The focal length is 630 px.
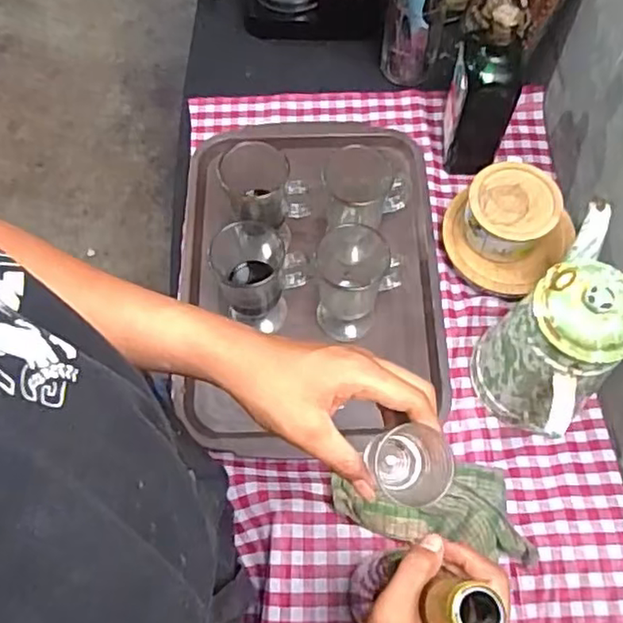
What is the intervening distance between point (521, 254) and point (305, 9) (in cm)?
47.0

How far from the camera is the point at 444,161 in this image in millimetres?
848

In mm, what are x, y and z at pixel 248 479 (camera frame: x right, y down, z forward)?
(-66, 174, 658)

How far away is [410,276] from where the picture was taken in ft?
2.539

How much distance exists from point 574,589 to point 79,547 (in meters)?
0.504

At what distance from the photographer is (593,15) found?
0.732 m

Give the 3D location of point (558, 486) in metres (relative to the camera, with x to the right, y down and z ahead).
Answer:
(0.258, 0.183, 0.659)

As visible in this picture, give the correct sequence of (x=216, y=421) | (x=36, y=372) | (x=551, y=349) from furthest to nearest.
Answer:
(x=216, y=421) > (x=551, y=349) > (x=36, y=372)

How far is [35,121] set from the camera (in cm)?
182.3

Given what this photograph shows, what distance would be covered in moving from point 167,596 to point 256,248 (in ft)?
1.572

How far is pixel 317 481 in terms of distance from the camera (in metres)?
0.671

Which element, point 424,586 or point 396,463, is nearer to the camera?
point 424,586

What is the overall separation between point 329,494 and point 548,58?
0.630 metres

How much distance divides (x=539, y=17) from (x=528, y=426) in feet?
1.699

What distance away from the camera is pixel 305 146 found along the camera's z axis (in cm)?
85.0

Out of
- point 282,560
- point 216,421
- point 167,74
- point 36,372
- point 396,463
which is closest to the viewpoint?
point 36,372

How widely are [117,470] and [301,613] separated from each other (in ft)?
1.150

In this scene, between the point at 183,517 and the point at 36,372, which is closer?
the point at 36,372

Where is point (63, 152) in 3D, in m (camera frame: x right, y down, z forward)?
(-0.691, -0.443, 1.745)

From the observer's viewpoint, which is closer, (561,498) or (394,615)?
(394,615)

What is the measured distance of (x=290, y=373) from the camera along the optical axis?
386mm

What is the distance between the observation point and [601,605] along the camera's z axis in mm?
600

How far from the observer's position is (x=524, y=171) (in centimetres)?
70.7
